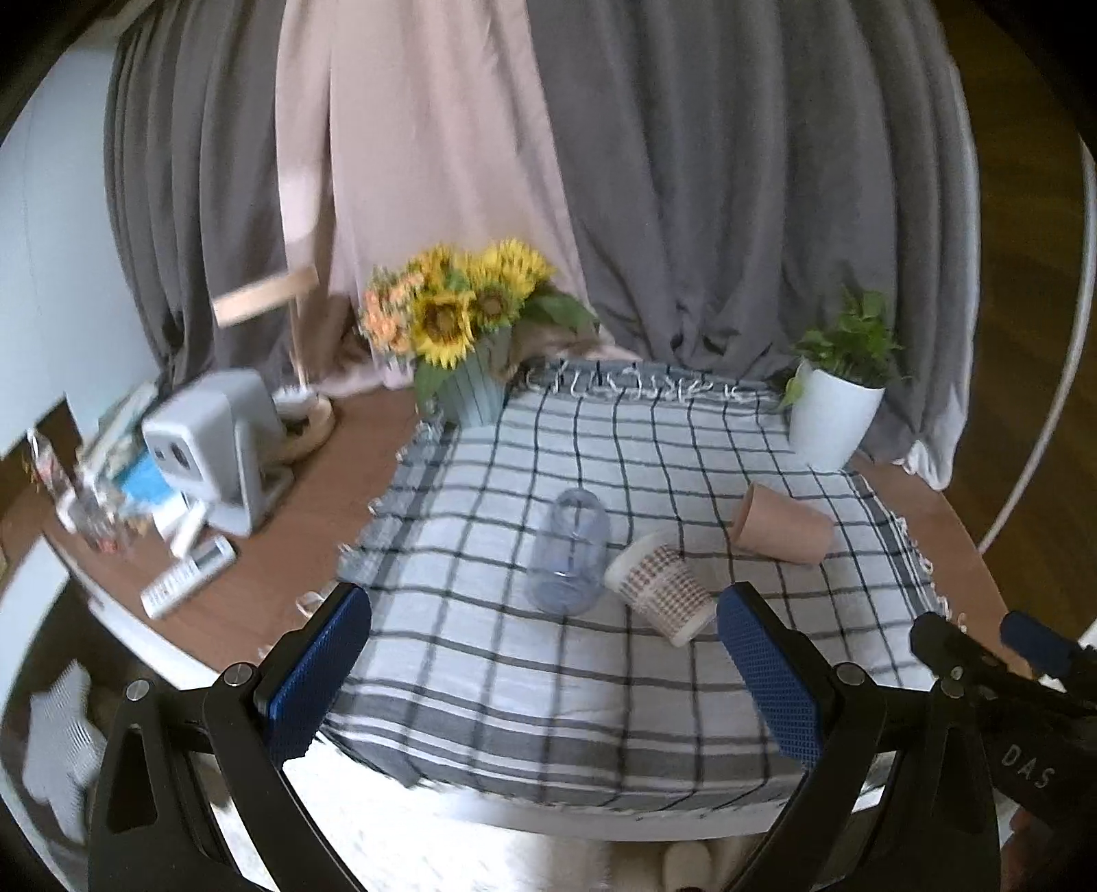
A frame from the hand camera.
> At which pixel can you see a plain pink cup, and how far away, in m? (Use "not visible" if it's out of view.)
x=782, y=530, 0.392 m
> Find a checked cloth. Give the pixel, then the depth in m. (Use "not visible" if it's out of view.)
x=480, y=659, 0.348 m
> Find a potted plant and give the pixel. (Use "not visible" if it's out of view.)
x=840, y=405
> Would the paper cup at x=662, y=595 go between two walls 0.13 m apart? True or false? (Use "not visible" if it's out of view.)
True.
